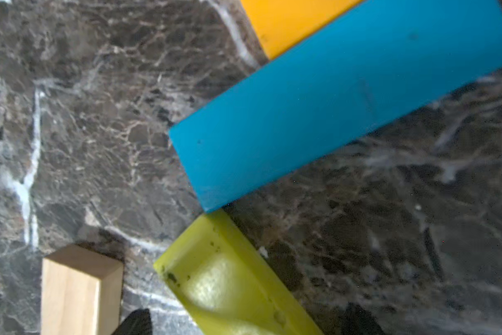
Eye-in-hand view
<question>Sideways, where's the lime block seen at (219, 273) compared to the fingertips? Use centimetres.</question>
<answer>left by 0.8</answer>
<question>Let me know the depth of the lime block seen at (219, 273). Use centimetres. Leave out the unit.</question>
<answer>9.1</answer>
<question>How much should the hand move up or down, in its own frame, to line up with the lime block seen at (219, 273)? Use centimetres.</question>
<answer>up by 1.7</answer>
